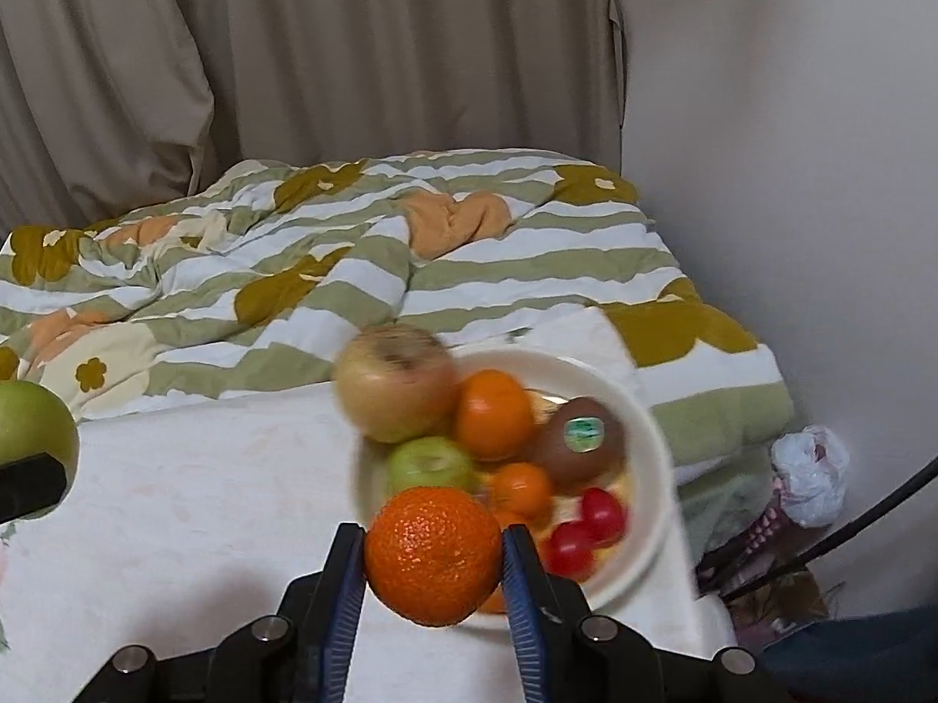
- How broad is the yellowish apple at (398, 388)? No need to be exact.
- ~70 millimetres
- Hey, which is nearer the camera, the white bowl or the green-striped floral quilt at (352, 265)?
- the white bowl
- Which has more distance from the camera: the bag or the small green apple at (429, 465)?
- the bag
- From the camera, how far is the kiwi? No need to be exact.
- ~267 millimetres
